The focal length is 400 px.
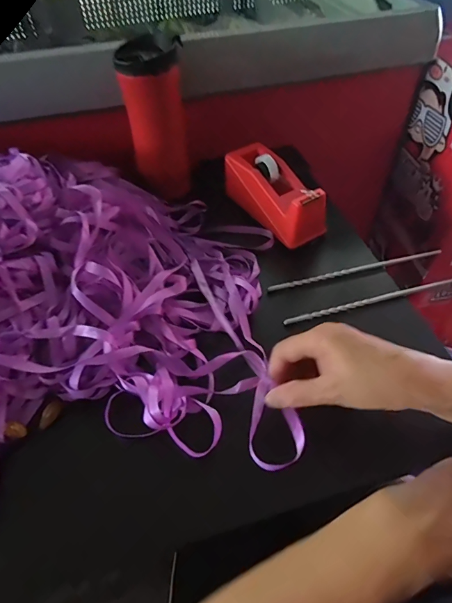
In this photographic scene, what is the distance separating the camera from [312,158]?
0.870 m

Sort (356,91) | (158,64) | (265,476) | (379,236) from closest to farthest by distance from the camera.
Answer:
(265,476) → (158,64) → (356,91) → (379,236)

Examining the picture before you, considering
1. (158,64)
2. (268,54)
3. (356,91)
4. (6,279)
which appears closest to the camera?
(6,279)

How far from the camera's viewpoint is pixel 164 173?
54.1 centimetres

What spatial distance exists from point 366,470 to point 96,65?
0.552m

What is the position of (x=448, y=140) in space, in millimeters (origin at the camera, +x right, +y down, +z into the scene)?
(337, -245, 597)

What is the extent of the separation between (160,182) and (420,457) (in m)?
0.446

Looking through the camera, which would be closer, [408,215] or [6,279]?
[6,279]

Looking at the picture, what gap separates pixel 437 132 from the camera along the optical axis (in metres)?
0.620

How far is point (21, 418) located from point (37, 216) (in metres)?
0.208

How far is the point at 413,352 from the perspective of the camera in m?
0.294

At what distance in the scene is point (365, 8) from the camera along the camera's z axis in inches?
25.31

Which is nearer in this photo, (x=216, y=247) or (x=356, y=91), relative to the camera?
(x=216, y=247)

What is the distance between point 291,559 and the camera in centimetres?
26.1

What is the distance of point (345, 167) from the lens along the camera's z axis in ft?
2.777

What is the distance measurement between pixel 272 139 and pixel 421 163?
326mm

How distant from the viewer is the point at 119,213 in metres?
0.455

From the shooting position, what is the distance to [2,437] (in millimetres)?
343

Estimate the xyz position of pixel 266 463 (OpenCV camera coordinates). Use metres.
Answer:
(0.033, 0.132, 0.326)

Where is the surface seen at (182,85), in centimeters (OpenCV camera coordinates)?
(-5.7, -28.3, 52.0)

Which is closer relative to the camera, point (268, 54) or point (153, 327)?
point (153, 327)

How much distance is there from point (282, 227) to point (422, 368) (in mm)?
259

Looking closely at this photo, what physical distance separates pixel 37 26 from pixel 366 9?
830 millimetres
